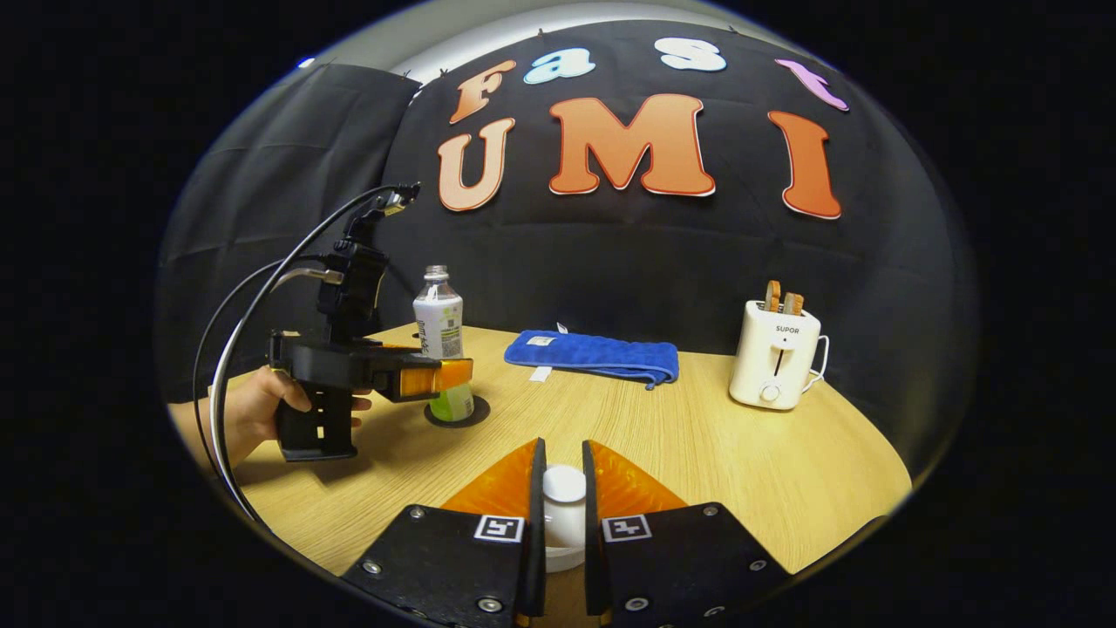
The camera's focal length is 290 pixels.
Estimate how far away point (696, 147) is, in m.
0.398
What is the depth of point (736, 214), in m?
0.431
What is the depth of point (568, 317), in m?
0.696
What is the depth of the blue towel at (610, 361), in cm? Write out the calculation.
Physical size ≈ 34.4 cm
Opposite edges: (506, 351), (678, 368)
Apparent size = √((678 − 506)² + (368 − 351)²) = 173 px
Depth = focal length × physical size / apparent size = 290 × 34.4 / 173 = 57.7 cm
